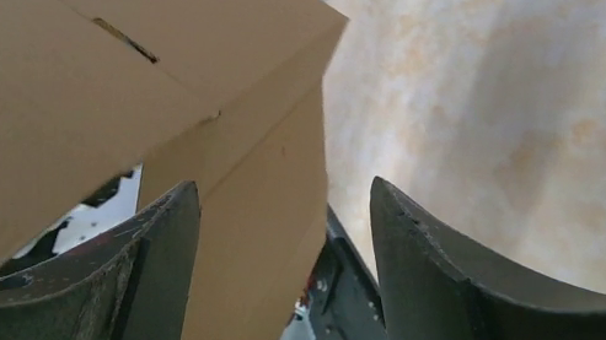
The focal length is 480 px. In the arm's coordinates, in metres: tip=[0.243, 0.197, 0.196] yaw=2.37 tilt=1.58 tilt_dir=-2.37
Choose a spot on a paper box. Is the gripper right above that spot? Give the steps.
Paper box: pixel (125, 59)
Spot straight below the gripper: (285, 189)
Error right in the image ≈ -0.007 m
Error up in the image ≈ 0.047 m
Image right, in the arm's axes = (cos(yaw), sin(yaw)) = (cos(2.37), sin(2.37)) = (-0.717, 0.697)
Image up, in the arm's axes = (-sin(yaw), cos(yaw)) = (-0.697, -0.717)
Move = error right * image right + error up * image up = -0.007 * (-0.717, 0.697) + 0.047 * (-0.697, -0.717) = (-0.028, -0.039) m
Target = tip + move = (0.243, 0.197) + (-0.028, -0.039) = (0.215, 0.158) m
Length of the move = sqrt((-0.028)^2 + (-0.039)^2) = 0.048 m
Lined up (within 0.02 m)? 0.048 >= 0.02, so no
